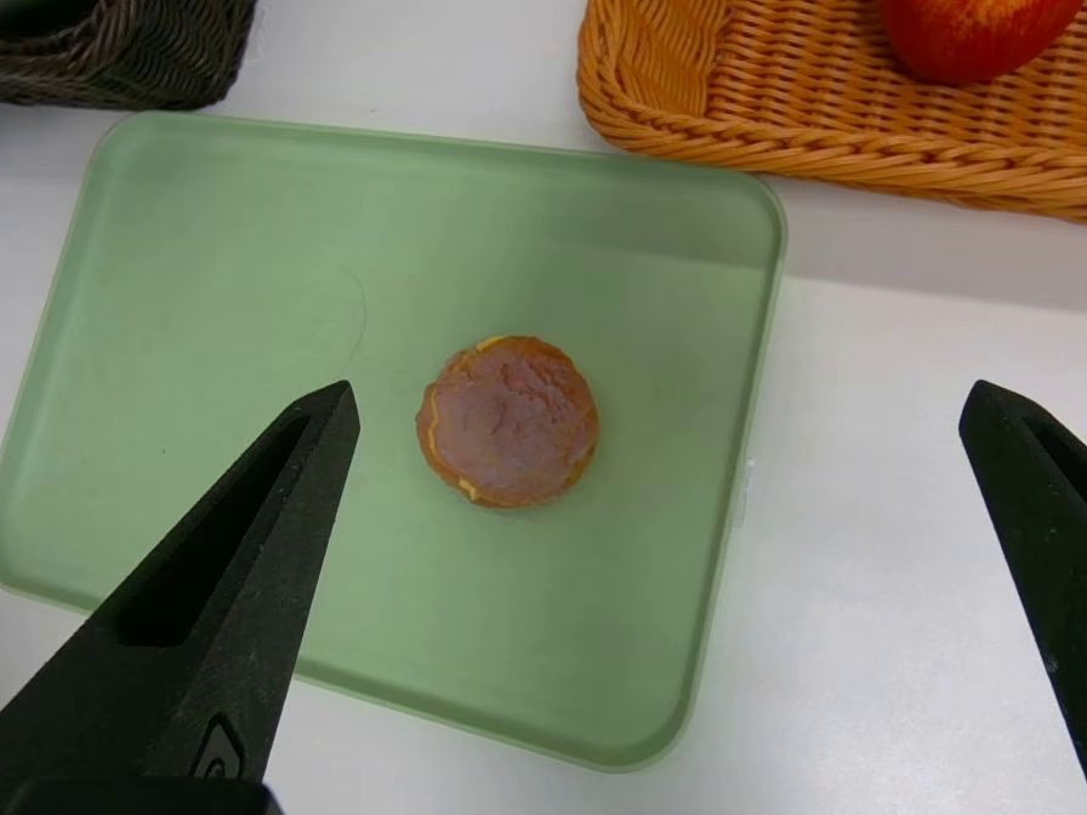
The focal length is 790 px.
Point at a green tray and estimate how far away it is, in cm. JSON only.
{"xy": [294, 258], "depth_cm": 41.2}
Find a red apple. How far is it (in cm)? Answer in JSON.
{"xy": [962, 40], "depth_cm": 29.5}
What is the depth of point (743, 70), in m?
0.36
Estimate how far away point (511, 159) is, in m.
0.40
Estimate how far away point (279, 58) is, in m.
0.44
